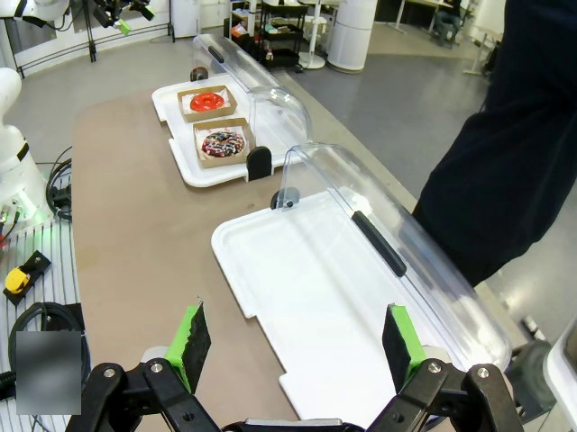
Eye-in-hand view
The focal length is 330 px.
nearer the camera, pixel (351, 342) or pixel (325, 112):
pixel (351, 342)
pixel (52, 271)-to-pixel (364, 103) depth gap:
2.08 metres
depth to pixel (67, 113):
2.14 metres
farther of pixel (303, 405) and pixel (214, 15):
pixel (214, 15)
